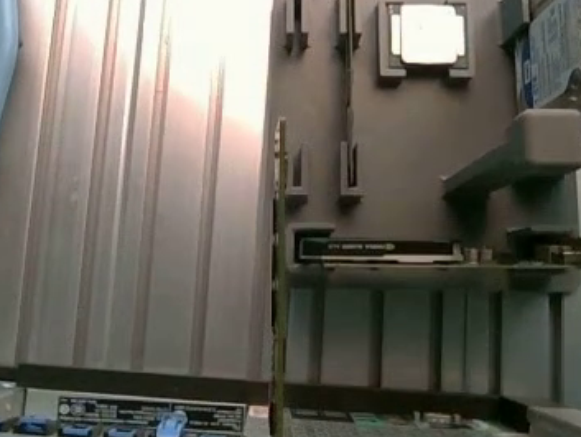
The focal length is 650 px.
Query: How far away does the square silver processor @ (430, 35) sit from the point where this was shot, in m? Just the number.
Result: 0.442
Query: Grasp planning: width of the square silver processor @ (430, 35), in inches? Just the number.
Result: 2.0
